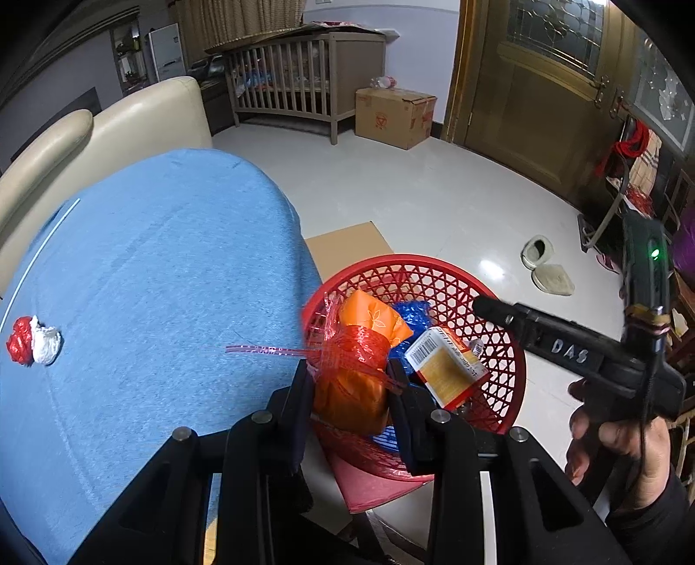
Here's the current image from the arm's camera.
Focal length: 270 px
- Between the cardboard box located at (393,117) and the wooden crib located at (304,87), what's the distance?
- Approximately 66.0 cm
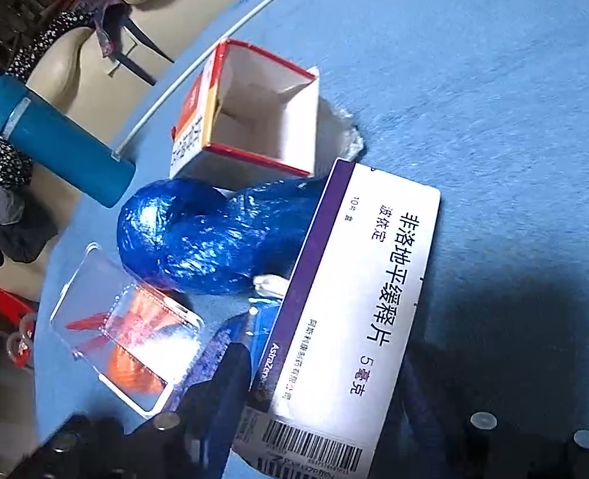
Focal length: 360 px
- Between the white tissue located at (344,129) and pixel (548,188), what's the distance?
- Approximately 10.4 cm
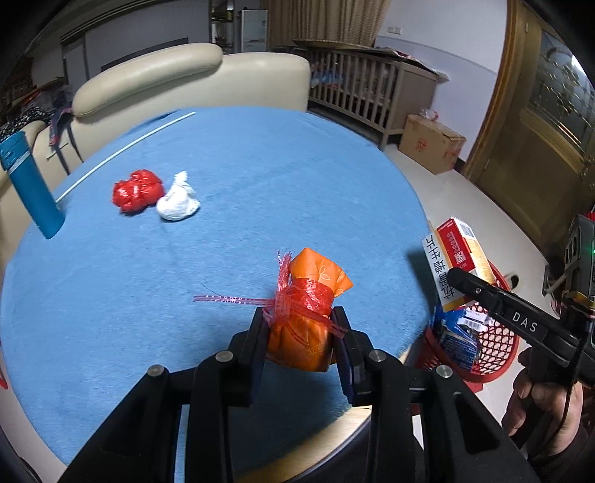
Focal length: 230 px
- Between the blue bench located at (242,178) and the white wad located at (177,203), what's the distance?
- Approximately 11.4 cm
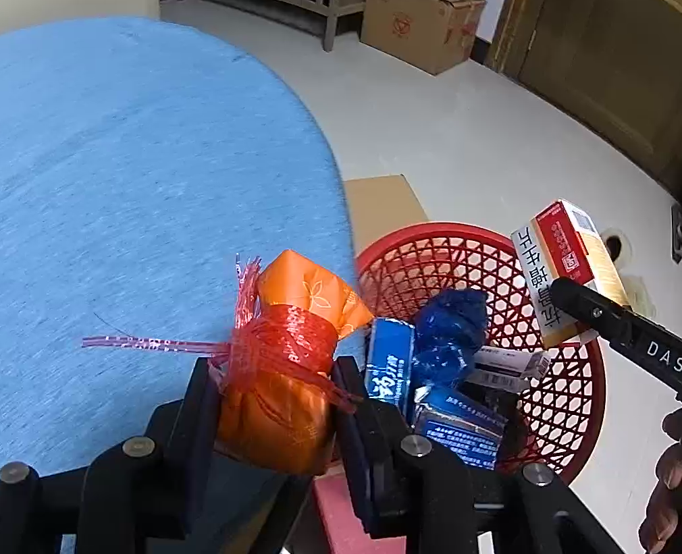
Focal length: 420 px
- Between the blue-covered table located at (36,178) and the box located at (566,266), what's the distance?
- Approximately 37.8 cm
